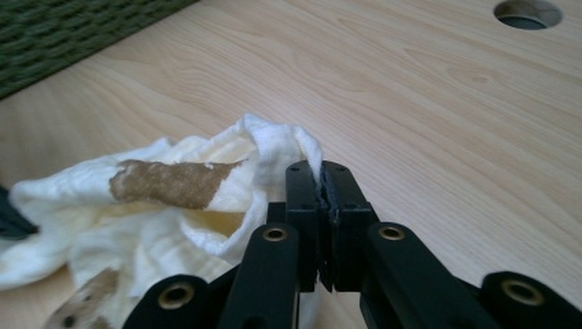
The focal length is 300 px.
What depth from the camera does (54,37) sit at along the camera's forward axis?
278 millimetres

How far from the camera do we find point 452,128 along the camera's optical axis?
0.195 metres

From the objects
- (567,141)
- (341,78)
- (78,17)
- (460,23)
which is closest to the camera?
(567,141)

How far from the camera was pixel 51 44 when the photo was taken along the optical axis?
0.917 feet

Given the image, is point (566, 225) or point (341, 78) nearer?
point (566, 225)

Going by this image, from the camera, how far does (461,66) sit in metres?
0.227

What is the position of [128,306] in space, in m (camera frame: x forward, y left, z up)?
(0.127, 0.070, -0.061)

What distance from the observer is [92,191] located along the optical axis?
15.4 cm

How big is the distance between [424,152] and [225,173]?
126mm

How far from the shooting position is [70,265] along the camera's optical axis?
0.520 ft

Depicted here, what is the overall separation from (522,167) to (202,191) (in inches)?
7.04

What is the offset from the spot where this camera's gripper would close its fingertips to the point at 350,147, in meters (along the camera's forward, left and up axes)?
(0.084, -0.031, 0.018)

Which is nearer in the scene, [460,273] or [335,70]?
[460,273]

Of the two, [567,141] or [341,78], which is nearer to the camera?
[567,141]

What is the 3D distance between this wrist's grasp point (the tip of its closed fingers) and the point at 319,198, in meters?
0.020

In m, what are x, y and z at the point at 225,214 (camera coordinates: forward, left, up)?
(0.149, 0.032, -0.025)

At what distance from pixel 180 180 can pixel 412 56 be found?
0.669 ft

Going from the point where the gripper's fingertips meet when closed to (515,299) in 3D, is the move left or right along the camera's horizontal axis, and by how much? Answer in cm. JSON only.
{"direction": "right", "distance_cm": 3.1}

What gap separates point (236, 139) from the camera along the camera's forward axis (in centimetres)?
14.6

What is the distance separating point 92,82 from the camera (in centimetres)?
27.7

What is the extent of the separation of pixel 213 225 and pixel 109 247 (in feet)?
0.193

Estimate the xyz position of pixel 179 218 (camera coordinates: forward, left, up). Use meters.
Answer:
(0.158, 0.059, -0.029)

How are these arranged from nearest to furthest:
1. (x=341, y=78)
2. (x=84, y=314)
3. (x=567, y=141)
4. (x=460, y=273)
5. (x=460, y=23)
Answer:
(x=84, y=314)
(x=460, y=273)
(x=567, y=141)
(x=341, y=78)
(x=460, y=23)

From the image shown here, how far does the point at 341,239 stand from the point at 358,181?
0.112m

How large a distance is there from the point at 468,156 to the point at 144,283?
0.190 m

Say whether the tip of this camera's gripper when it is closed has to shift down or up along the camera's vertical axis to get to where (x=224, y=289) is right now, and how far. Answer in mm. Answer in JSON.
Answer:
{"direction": "down", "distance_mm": 20}

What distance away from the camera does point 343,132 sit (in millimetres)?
204
